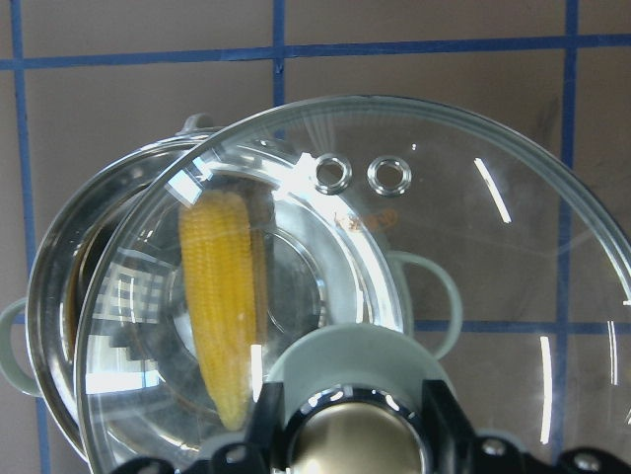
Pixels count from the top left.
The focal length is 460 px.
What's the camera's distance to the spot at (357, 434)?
0.133 m
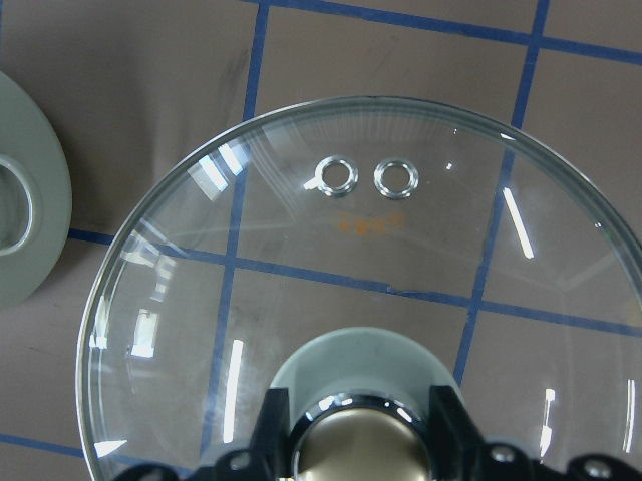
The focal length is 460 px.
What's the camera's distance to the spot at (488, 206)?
0.351 m
